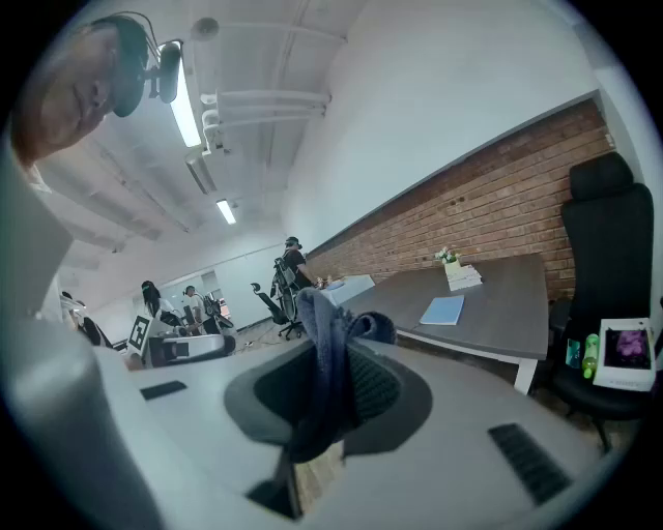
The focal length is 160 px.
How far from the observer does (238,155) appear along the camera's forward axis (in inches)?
63.76

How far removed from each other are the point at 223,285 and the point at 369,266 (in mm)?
3846

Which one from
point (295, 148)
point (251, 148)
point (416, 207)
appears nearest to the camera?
point (416, 207)

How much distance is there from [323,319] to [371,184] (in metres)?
1.475

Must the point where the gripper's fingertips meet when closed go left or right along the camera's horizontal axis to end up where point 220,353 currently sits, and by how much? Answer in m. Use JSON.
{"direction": "left", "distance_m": 0.148}

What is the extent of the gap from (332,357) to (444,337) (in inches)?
21.39

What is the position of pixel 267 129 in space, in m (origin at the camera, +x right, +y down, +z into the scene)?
(-0.873, -1.826, 1.725)

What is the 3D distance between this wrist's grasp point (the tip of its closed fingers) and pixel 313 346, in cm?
1.6

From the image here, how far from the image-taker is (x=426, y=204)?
1074 mm

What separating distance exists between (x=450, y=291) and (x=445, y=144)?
0.860 meters

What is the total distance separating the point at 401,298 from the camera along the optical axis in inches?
34.64

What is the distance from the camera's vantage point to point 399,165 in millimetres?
1015

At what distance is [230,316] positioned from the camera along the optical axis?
3.665m

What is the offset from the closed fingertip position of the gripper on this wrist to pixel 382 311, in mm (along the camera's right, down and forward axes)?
(298, 230, 715)

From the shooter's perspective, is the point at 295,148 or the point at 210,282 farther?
the point at 210,282

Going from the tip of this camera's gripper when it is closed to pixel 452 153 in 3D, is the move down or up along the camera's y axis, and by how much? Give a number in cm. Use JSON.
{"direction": "up", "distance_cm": 68.2}

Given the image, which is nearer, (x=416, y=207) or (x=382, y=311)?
(x=382, y=311)

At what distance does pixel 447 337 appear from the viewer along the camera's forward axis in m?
0.415

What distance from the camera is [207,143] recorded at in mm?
1176

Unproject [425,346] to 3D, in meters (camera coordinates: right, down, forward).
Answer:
(0.359, 0.326, 0.495)

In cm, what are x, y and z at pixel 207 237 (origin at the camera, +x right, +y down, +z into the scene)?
(-338.1, -62.8, 365.3)

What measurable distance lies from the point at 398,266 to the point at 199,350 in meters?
1.631

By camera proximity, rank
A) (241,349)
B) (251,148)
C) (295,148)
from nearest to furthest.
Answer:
(251,148) < (295,148) < (241,349)

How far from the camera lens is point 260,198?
3.432 metres

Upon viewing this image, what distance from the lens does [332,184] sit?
6.067 ft

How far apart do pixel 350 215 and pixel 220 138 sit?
191.3cm

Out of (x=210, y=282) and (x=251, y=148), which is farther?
(x=210, y=282)
